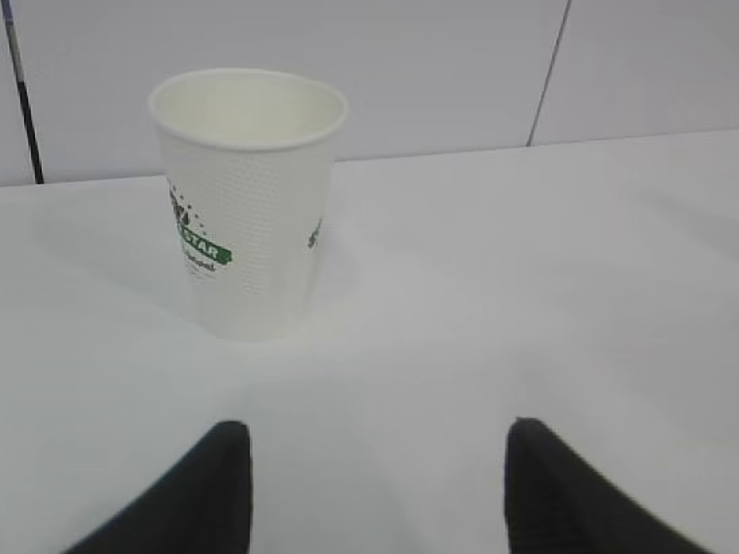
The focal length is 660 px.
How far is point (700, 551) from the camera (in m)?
0.08
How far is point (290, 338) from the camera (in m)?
0.35
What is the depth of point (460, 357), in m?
0.35
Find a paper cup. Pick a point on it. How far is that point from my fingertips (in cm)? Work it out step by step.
Where the fingertips would meet: at (380, 470), depth ≈ 12.0 cm
Paper cup: at (250, 202), depth ≈ 28.0 cm
Forward = object depth - fingertip depth = 28.0 - 12.0 = 16.0 cm
Right of the fingertips ≈ -5.2 cm
Down from the fingertips ≈ -7.1 cm
Distance = √(forward² + right² + down²) = √(16.0² + (-5.2)² + (-7.1)²) = 18.3 cm
